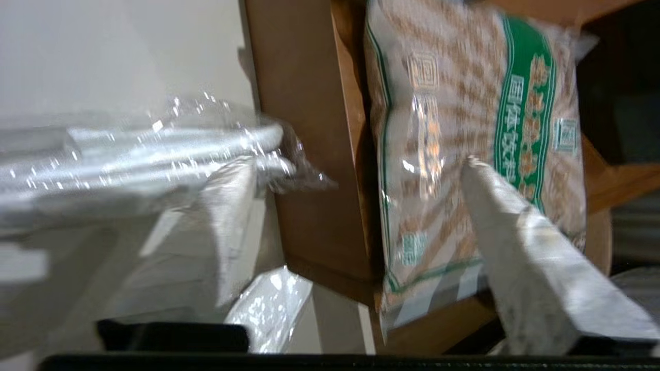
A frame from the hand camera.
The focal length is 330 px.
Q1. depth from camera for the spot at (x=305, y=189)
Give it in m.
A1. approximately 0.298 m

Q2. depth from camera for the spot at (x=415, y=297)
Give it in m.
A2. approximately 0.229 m

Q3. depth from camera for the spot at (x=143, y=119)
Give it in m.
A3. approximately 0.299 m

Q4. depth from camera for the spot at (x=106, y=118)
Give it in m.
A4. approximately 0.285 m

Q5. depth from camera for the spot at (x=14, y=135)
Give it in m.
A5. approximately 0.253 m

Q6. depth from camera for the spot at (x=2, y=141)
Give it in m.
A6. approximately 0.251 m

